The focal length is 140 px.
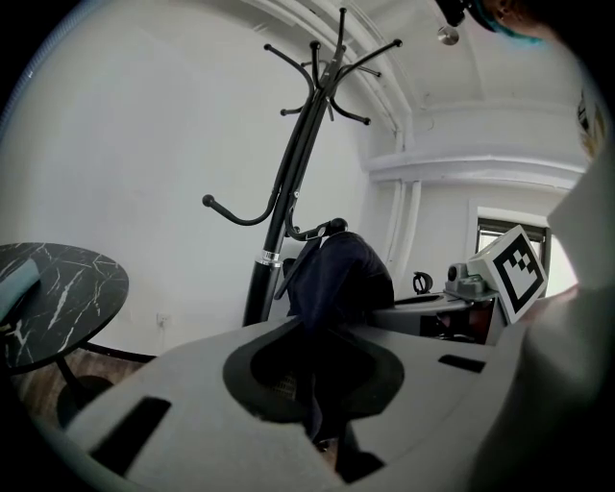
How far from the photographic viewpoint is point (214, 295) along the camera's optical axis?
76.1 centimetres

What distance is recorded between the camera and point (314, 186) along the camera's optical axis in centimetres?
108.3

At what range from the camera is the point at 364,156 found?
4.709 ft

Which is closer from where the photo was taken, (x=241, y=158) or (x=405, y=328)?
(x=405, y=328)

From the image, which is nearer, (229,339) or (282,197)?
(229,339)

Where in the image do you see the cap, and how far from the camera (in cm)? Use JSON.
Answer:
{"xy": [336, 280], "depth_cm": 10.1}

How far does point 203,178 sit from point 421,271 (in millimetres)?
1869

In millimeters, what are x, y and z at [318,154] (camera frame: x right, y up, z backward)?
(86, 731, -1054)

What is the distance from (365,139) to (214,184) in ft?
5.419

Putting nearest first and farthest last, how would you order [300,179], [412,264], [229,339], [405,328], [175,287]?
[229,339], [405,328], [300,179], [175,287], [412,264]

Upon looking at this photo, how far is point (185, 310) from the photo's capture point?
660 millimetres

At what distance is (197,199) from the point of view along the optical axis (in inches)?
25.08

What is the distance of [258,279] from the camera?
9.72 inches

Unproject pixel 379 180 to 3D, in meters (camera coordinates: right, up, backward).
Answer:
(0.846, 0.771, -1.540)

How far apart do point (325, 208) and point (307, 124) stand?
3.138ft

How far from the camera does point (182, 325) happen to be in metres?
0.647

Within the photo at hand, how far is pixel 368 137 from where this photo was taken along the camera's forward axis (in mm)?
1437

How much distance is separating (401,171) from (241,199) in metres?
1.562
